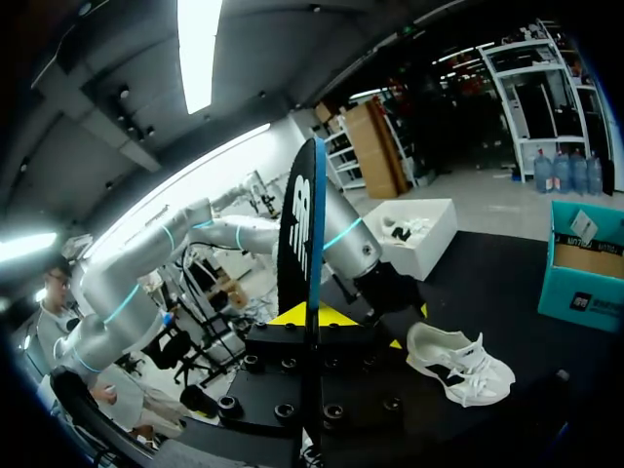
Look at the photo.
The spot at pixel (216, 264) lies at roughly 4.17 meters from the camera.
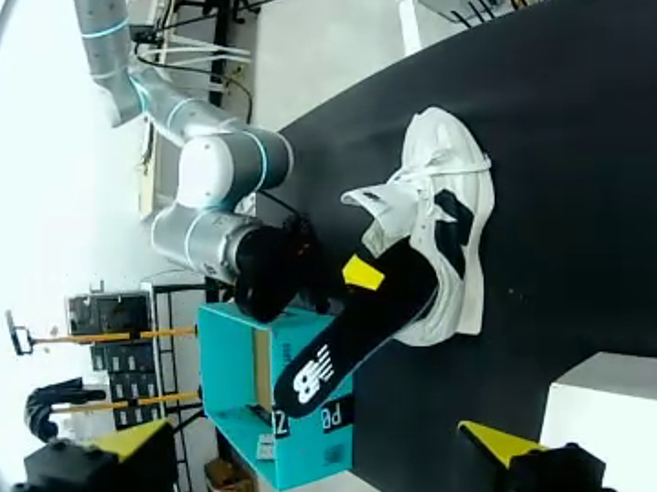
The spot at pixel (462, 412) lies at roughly 0.44 meters from the camera.
